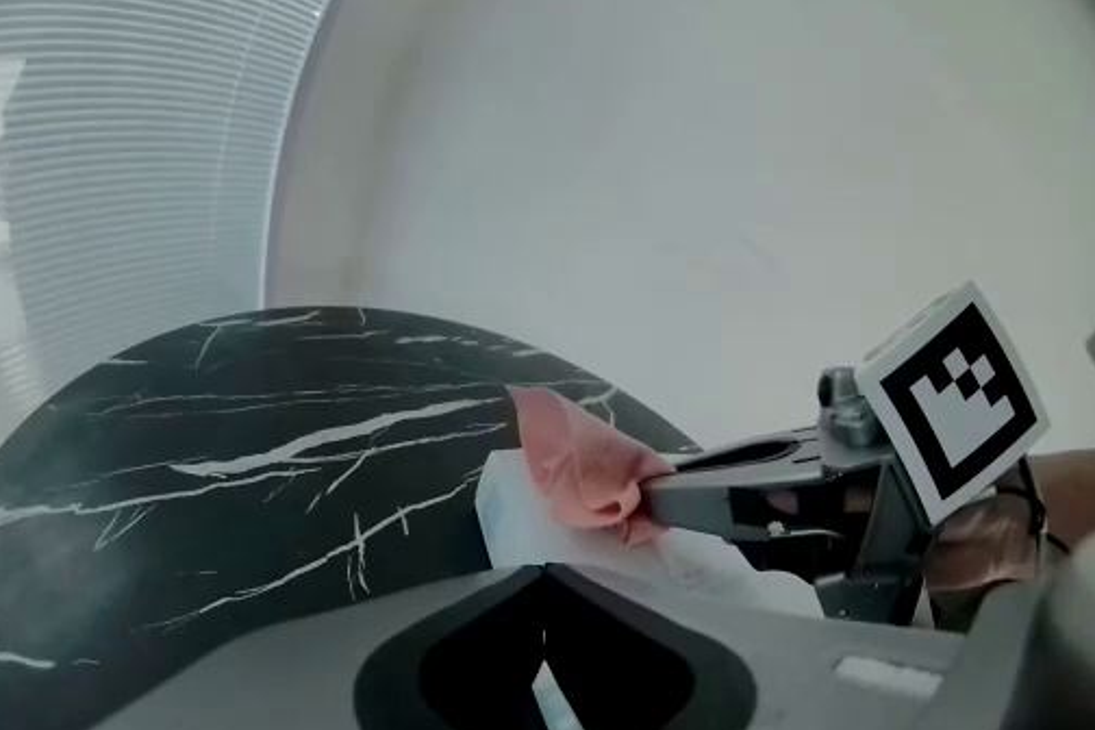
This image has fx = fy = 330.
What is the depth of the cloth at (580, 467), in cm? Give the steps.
Real span ≈ 6.3 cm
Edge pixels: (552, 516), (606, 422)
Span in the image = √((606 − 552)² + (516 − 422)²) = 108 px
Distance = focal length × real span / span in the image = 330 × 6.3 / 108 = 19.2 cm
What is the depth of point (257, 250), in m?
0.714
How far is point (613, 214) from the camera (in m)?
0.700
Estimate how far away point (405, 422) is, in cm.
28.6
